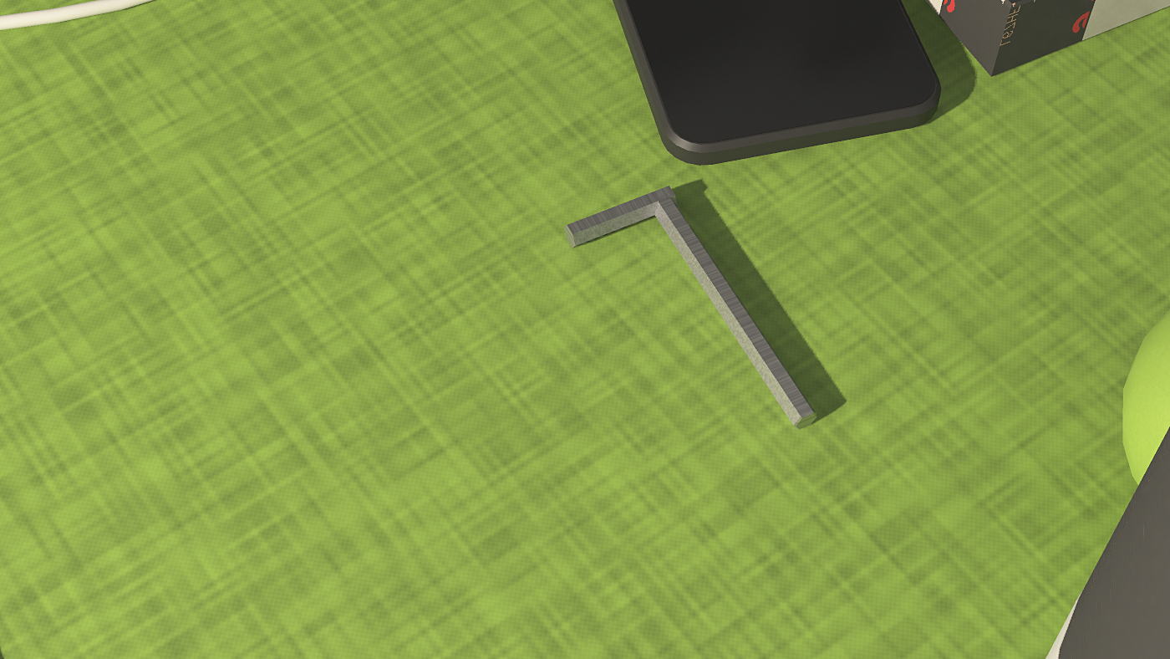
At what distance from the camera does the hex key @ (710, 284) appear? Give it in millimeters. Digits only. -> 431
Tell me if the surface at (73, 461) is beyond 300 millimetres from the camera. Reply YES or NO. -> YES
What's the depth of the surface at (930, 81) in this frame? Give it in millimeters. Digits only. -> 466
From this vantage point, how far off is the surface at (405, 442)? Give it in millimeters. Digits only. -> 411
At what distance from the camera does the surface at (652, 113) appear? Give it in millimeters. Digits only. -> 467
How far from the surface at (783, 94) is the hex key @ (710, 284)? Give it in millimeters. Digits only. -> 63
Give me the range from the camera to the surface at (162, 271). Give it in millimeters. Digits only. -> 438
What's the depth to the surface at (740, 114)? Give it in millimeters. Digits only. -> 458
